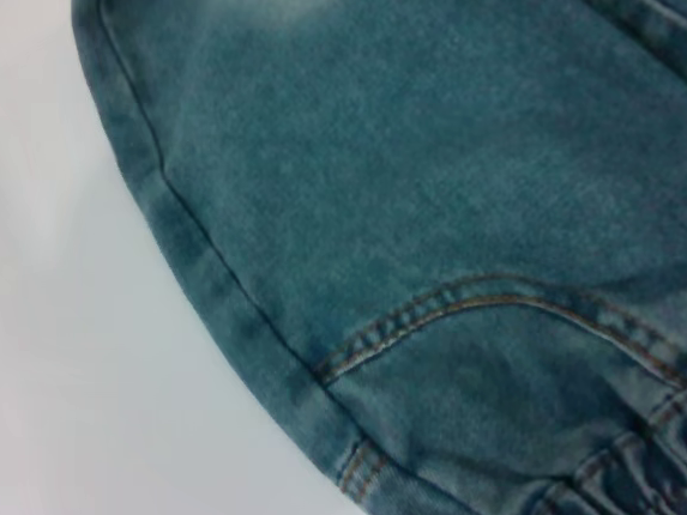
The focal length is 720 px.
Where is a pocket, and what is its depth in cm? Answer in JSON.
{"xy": [496, 381], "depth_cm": 22.2}
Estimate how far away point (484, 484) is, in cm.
21.4
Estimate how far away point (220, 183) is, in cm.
27.3
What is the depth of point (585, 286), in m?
0.221
